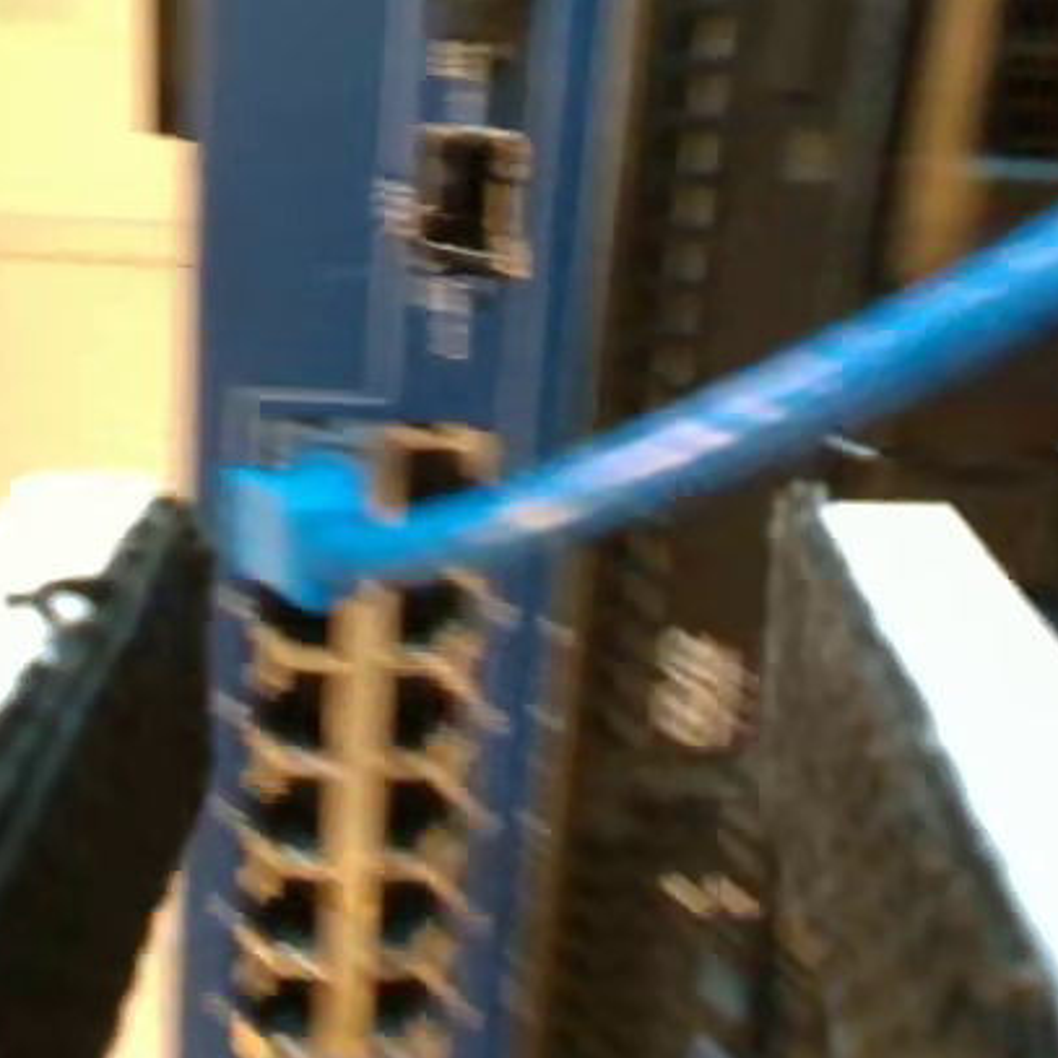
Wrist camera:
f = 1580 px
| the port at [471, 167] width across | 0.011 metres. |
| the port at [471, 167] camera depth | 0.170 metres. |
